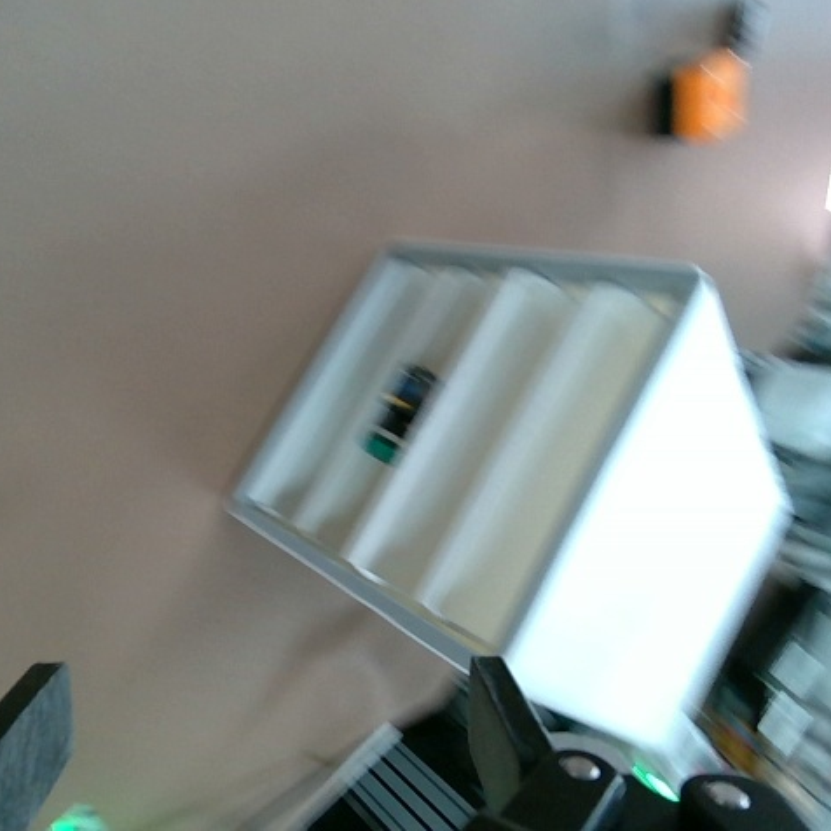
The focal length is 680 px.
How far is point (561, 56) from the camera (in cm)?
68.3
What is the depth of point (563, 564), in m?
0.409
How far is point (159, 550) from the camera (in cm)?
56.7
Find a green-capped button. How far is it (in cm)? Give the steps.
Location: (391, 418)
Endpoints: (375, 456), (423, 369)
Apparent size = sqrt((423 - 375)^2 + (456 - 369)^2) = 99 px
True size: about 7.9 cm
Depth = focal length * true size / apparent size = 680 * 7.9 / 99 = 54.3 cm
